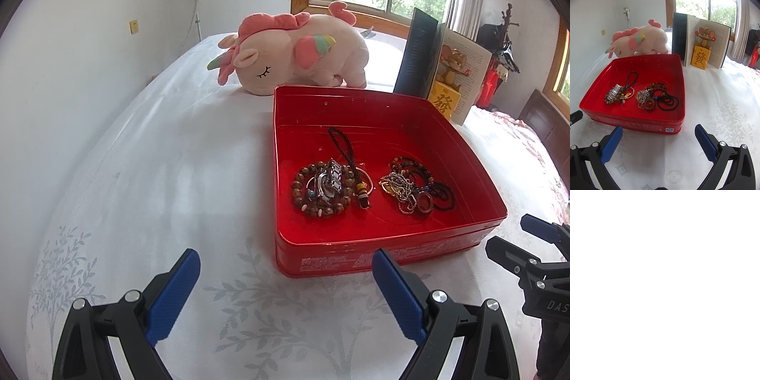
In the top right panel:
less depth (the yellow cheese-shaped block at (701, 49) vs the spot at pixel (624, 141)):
the spot at pixel (624, 141)
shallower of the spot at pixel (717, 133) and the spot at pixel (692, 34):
the spot at pixel (717, 133)
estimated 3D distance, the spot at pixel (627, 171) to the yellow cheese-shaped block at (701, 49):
43.2 cm
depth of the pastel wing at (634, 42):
32.2 cm
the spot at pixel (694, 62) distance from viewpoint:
34.4 cm
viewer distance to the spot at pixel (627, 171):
11.8 cm
